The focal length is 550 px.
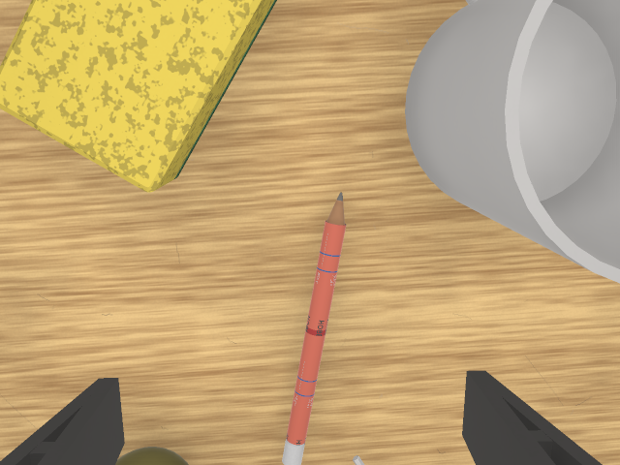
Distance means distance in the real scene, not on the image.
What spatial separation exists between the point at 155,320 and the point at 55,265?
0.153 feet

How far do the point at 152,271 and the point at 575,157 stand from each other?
0.593 feet

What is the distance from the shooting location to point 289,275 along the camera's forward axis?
9.17 inches

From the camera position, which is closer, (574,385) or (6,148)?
(6,148)

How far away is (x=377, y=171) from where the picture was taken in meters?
0.225

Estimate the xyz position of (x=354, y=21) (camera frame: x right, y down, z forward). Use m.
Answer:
(0.017, -0.082, 0.212)

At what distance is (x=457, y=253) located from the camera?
0.766 feet

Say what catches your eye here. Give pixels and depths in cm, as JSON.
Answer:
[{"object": "mug", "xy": [553, 115], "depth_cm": 21.9}, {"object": "sponge", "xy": [128, 77], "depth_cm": 17.5}, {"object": "pen", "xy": [315, 333], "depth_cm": 23.0}]

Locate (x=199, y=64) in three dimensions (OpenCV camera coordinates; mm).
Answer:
(-36, -54, 175)

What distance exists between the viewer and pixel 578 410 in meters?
0.252

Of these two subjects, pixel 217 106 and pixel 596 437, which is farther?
pixel 596 437

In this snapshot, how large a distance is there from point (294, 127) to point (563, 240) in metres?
0.123

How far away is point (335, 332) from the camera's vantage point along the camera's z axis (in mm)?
239

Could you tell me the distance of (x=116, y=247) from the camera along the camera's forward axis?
228 millimetres

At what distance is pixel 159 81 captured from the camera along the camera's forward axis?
0.577 ft

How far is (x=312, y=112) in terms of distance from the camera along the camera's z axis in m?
0.219

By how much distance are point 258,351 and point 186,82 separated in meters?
0.120
